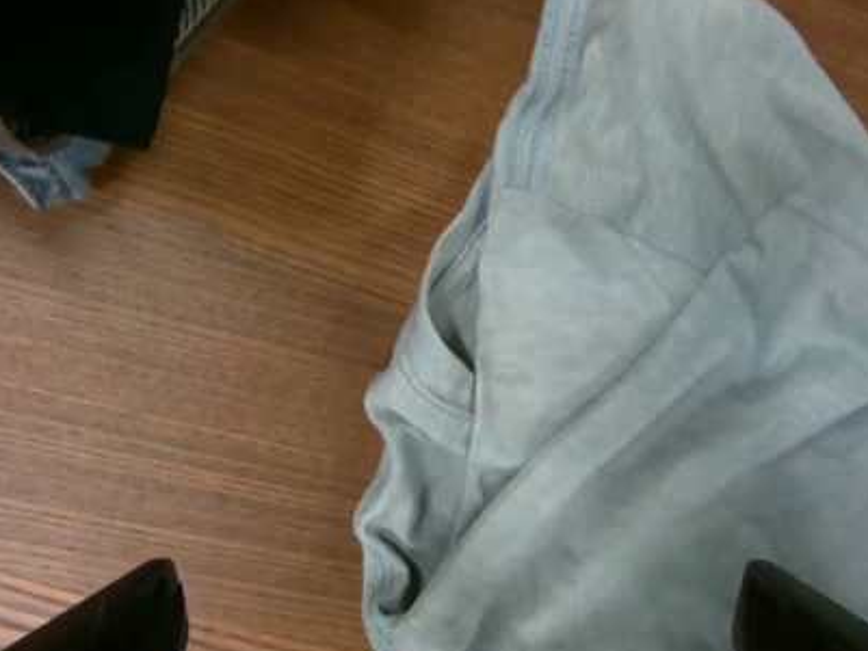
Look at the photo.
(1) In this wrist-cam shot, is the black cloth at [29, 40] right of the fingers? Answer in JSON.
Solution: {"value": false}
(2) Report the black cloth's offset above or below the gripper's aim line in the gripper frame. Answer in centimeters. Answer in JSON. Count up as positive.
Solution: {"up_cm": 6.8}
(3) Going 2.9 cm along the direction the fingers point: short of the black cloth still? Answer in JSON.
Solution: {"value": true}
